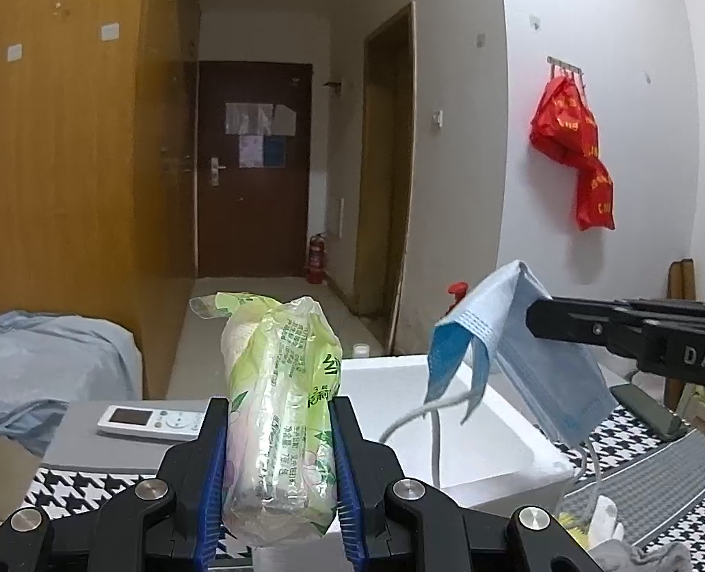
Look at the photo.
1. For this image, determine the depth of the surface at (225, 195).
Close to 3580 millimeters.
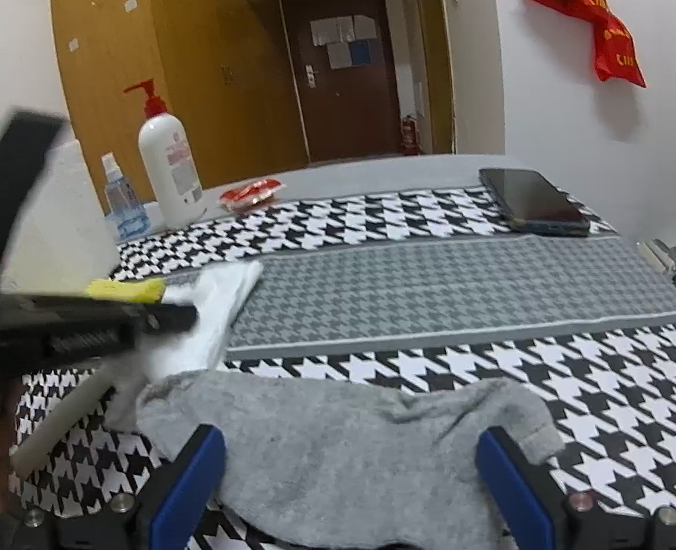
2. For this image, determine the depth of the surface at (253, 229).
Close to 341 millimeters.
